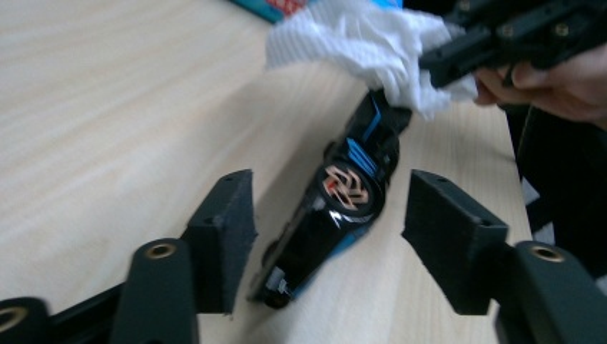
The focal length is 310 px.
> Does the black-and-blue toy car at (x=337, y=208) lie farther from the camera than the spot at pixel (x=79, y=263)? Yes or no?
no
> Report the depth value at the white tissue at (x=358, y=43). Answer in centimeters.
The depth is 13.9 centimeters.
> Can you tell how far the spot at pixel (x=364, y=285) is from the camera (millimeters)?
Estimated at 160 millimeters.
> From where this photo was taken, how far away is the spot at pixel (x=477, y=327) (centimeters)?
I'd say 16.9 centimeters.
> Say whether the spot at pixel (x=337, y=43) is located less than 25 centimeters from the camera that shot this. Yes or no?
yes
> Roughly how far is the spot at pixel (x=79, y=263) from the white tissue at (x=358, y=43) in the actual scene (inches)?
I get 5.8 inches.
